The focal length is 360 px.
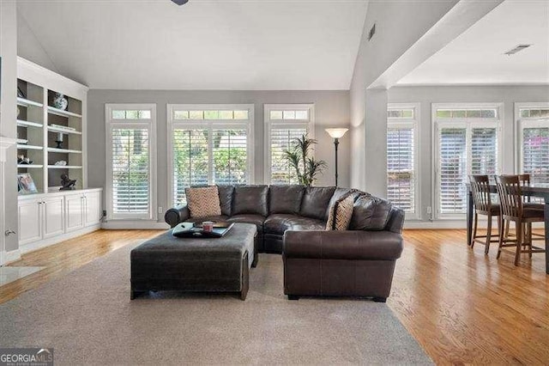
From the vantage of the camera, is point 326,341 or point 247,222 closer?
point 326,341

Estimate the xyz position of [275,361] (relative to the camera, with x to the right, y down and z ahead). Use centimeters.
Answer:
(1, 105, 211)

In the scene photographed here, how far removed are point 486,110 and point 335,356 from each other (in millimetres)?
6598

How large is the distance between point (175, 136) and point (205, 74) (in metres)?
1.31

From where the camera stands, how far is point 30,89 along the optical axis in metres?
5.60

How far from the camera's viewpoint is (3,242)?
4.38m

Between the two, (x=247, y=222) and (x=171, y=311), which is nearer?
(x=171, y=311)

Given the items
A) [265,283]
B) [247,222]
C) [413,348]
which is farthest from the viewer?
[247,222]

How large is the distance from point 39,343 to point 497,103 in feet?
25.8

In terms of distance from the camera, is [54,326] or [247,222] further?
[247,222]

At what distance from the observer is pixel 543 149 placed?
22.5ft

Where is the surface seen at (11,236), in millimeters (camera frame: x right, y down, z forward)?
(-3307, 674, 4516)

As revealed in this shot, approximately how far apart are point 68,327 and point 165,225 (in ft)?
14.6

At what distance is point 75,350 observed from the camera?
2.24 m

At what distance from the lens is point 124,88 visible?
22.7 feet

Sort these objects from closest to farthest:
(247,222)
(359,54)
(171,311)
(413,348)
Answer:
1. (413,348)
2. (171,311)
3. (247,222)
4. (359,54)

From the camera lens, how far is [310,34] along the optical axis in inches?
232

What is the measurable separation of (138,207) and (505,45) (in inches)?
258

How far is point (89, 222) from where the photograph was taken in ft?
21.4

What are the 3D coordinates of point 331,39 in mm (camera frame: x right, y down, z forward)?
(951, -2381, 5984)

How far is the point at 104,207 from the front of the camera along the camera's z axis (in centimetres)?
694

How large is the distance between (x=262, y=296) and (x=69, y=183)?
4.70 m

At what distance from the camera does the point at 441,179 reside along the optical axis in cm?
693
